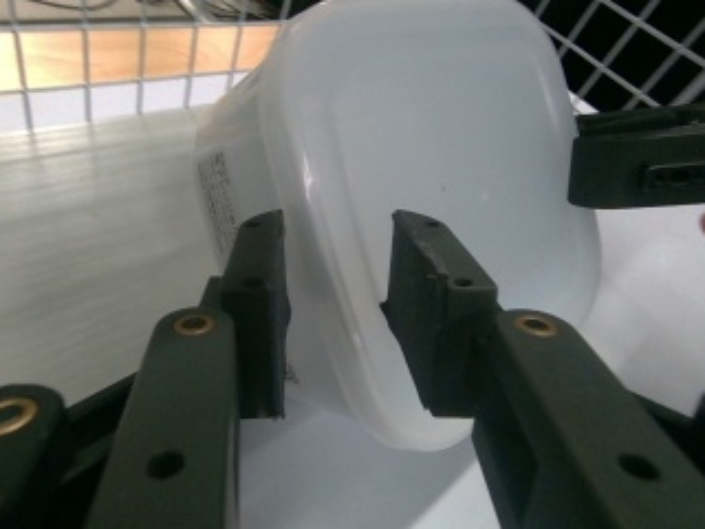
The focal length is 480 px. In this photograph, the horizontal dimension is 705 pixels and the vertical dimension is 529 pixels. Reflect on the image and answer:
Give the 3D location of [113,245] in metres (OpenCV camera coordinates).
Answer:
(-0.091, -0.007, 0.173)

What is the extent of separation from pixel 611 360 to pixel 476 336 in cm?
21.7

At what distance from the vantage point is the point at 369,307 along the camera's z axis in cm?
11.2

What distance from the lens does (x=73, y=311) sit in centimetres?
15.1

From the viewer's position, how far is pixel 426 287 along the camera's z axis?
0.286 feet

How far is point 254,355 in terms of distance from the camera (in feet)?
0.257

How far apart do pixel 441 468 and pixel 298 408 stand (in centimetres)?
5.9

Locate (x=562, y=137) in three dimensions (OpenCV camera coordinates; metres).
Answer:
(0.073, -0.044, 0.174)

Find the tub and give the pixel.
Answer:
(413, 188)

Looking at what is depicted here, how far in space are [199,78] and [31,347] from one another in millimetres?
197

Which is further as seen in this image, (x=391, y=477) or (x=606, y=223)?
(x=606, y=223)

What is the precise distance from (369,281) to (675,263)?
12.81 inches

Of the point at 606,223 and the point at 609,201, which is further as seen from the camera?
the point at 606,223

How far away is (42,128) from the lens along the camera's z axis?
19.9 centimetres

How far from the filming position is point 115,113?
8.80 inches

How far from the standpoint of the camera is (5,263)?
0.153 m

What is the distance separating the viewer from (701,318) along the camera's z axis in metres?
0.320
